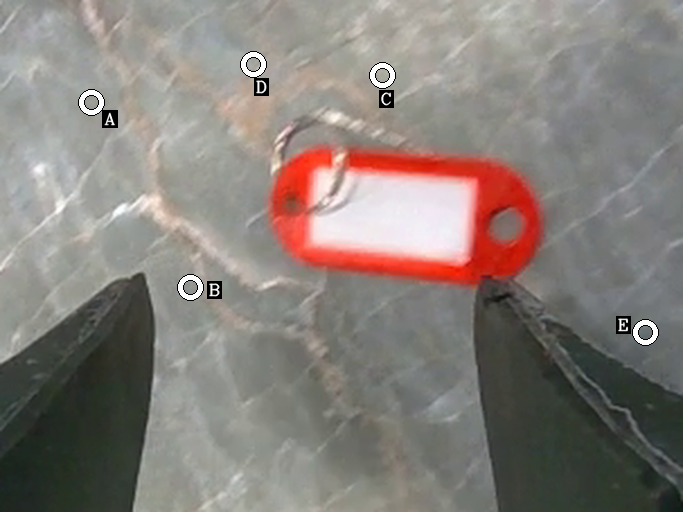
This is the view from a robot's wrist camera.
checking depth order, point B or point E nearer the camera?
point E

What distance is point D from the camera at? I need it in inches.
about 7.2 inches

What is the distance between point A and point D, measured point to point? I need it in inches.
about 1.4 inches

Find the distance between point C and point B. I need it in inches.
about 2.2 inches

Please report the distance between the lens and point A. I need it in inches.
about 7.6 inches

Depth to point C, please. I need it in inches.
about 6.9 inches

